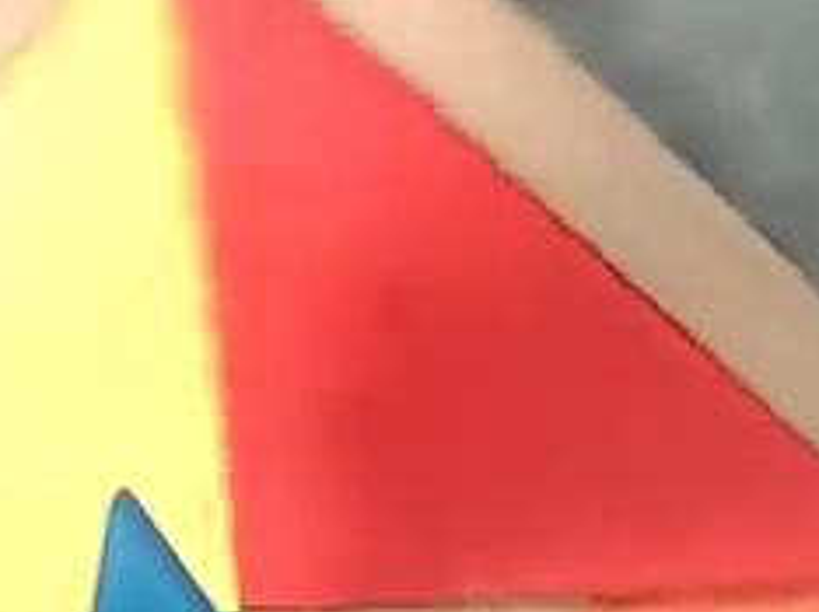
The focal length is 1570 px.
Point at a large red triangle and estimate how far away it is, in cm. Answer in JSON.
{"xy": [470, 414], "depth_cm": 15.7}
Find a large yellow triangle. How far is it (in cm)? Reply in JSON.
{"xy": [12, 368], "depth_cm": 15.8}
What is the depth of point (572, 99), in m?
0.140
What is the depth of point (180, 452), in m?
0.161
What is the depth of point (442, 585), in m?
0.166
